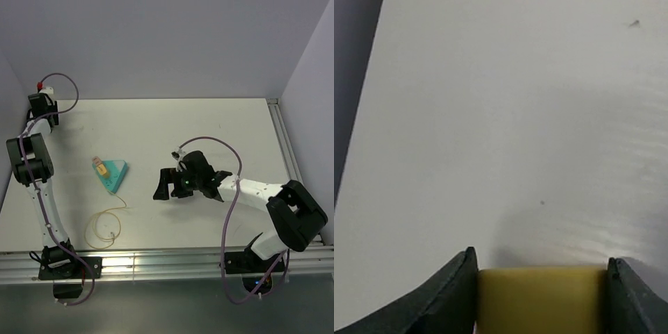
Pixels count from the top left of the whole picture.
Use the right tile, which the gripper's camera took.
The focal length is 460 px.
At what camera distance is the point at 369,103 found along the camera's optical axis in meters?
0.20

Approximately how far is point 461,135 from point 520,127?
0.081ft

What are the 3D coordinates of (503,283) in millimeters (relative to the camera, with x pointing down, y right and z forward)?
(34, 1, 131)

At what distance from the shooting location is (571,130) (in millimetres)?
169

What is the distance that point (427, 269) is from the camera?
18.0 centimetres

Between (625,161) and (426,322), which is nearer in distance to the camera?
(426,322)

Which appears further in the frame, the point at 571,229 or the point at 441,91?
the point at 441,91

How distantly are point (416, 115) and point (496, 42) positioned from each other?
0.144ft

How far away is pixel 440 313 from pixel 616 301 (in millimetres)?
47

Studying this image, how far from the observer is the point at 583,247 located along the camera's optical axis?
0.520 ft

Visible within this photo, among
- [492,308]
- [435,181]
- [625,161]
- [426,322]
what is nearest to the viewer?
[426,322]

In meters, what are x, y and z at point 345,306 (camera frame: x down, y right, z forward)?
(0.057, -0.063, 0.191)

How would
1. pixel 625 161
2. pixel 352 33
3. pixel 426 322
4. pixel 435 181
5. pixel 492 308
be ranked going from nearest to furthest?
pixel 426 322, pixel 492 308, pixel 625 161, pixel 435 181, pixel 352 33

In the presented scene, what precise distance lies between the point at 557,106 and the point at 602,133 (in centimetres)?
2.0

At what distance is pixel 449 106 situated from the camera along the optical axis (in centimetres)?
19.0

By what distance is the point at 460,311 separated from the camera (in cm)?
11.7

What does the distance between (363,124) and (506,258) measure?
3.41 inches

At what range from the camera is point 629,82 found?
163 millimetres

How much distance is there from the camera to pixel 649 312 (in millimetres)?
90

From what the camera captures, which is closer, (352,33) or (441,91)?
(441,91)

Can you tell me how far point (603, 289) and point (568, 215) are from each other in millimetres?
41

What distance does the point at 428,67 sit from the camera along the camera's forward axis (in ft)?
0.65

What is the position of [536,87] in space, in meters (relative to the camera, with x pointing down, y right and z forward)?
(-0.030, 0.014, 0.177)
